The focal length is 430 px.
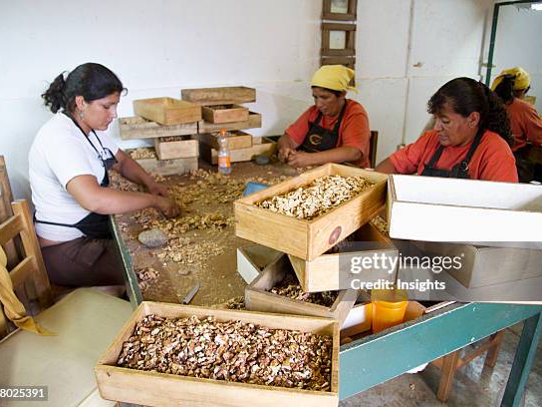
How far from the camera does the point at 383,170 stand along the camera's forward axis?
272 cm

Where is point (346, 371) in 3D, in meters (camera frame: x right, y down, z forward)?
(0.23, 0.51, 1.29)

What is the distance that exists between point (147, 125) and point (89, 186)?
33.4 inches

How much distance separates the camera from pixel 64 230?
2445 millimetres

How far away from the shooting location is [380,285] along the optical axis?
54.5 inches

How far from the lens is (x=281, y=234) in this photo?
1271 millimetres

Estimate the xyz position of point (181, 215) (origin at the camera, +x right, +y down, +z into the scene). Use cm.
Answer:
(-50, 7, 239)

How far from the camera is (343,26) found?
416cm

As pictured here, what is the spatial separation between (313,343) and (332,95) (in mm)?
2395

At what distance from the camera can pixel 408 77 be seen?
4829 mm

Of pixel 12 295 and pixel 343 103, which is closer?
pixel 12 295

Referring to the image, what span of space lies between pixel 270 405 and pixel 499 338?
208 cm

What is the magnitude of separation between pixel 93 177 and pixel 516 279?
6.53 feet

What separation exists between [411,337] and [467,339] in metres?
0.34

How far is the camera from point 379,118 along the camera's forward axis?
16.0ft

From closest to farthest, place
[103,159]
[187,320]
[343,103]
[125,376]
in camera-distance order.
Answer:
1. [125,376]
2. [187,320]
3. [103,159]
4. [343,103]

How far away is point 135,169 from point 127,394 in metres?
2.00

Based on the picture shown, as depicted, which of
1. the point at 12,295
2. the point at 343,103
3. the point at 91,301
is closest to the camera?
the point at 12,295

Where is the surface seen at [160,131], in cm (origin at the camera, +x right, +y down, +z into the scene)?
(-76, -50, 299)

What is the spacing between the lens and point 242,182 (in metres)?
2.93

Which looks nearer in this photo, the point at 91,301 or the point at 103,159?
the point at 91,301

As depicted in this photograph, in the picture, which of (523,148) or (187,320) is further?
(523,148)

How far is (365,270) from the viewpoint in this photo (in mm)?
1344
